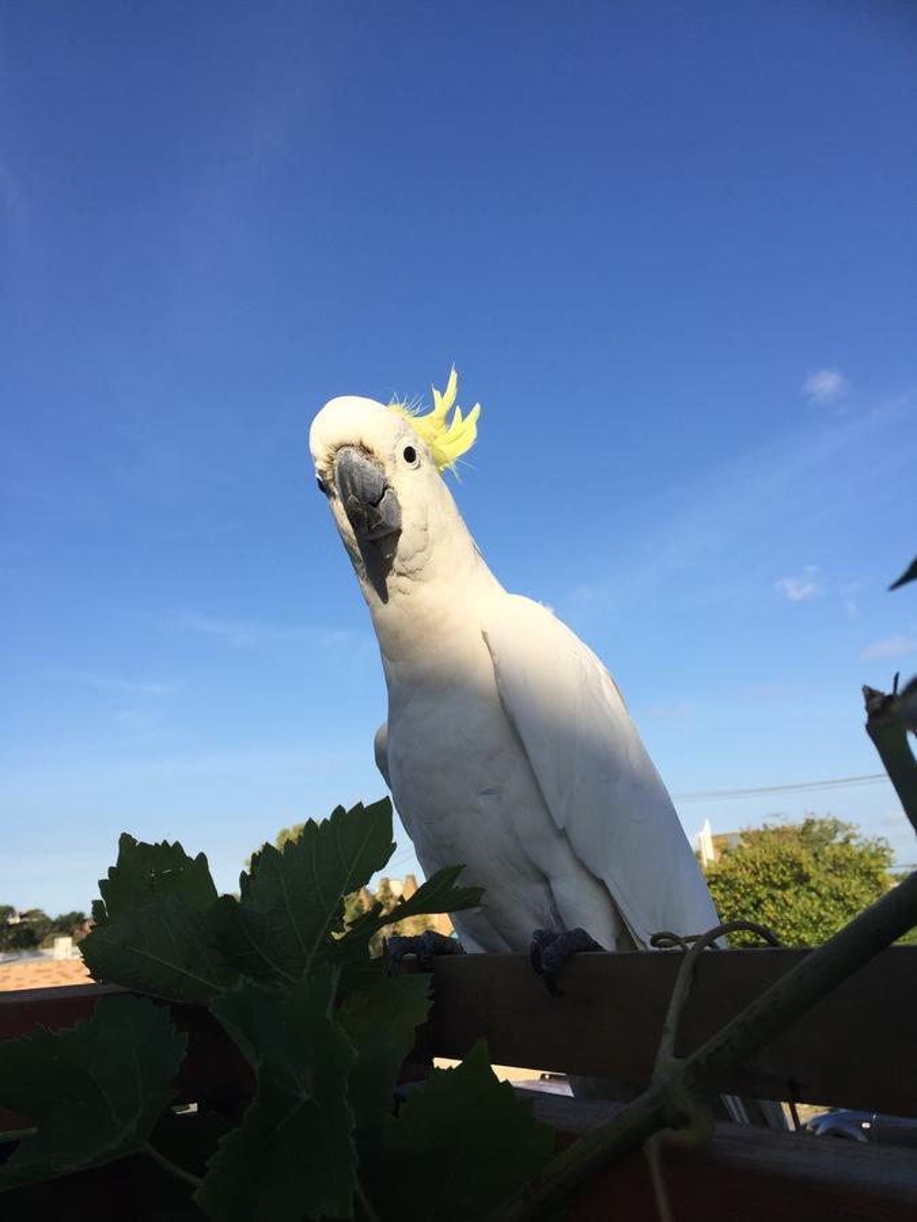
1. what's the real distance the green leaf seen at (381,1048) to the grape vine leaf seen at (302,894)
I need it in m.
About 0.085 m.
